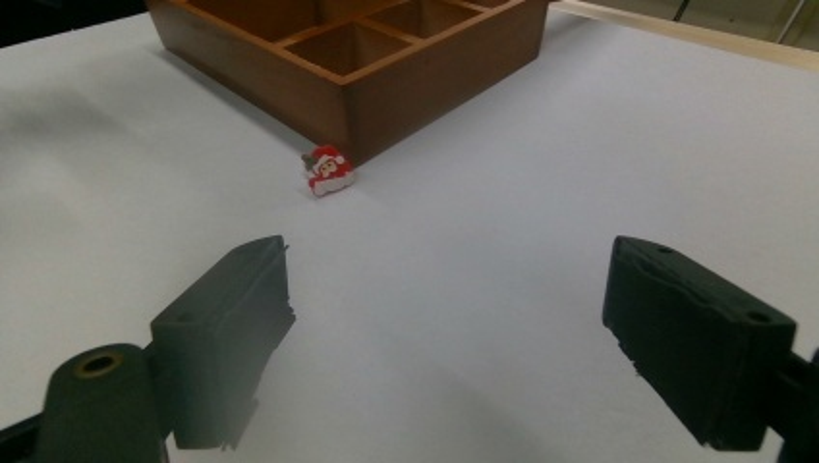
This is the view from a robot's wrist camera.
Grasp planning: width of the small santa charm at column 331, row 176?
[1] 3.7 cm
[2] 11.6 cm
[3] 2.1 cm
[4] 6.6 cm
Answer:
[3]
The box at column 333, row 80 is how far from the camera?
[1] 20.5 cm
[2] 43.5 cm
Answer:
[1]
